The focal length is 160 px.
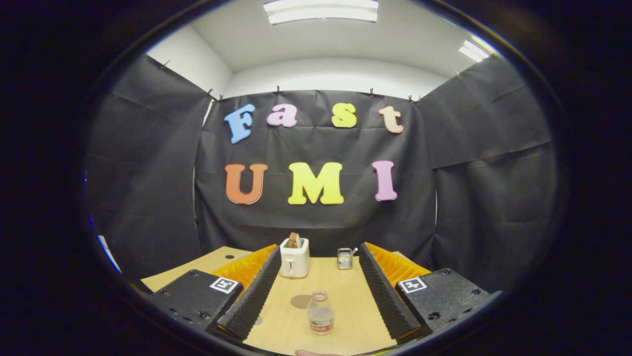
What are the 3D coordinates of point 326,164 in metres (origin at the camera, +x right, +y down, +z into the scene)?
(0.038, -0.146, 1.043)

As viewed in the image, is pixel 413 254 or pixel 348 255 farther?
pixel 413 254

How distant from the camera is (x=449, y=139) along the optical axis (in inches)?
33.59

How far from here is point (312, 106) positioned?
1.122 m

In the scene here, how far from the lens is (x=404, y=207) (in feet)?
3.276

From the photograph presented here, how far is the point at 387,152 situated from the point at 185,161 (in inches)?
58.06

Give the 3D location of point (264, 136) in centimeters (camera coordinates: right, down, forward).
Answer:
(-40.9, -39.7, 108.1)

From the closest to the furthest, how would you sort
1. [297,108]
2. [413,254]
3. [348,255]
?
1. [348,255]
2. [413,254]
3. [297,108]

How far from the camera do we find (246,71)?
126.6 cm

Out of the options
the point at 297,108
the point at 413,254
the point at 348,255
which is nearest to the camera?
the point at 348,255

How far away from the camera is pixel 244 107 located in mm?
1123

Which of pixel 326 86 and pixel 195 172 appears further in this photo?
pixel 326 86

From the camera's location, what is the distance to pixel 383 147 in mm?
1070

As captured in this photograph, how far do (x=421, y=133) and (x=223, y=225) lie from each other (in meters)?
1.711

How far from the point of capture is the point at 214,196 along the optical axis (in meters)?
0.976

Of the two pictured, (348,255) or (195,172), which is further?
(195,172)

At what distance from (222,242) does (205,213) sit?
10.84 inches

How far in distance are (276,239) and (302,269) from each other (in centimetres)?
41.9

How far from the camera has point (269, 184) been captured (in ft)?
3.334

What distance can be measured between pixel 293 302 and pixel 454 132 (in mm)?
1414

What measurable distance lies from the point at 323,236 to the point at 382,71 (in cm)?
190.8

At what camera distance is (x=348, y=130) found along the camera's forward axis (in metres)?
1.090

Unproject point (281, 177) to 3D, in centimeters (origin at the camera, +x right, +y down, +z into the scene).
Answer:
(-25.6, -4.6, 102.5)
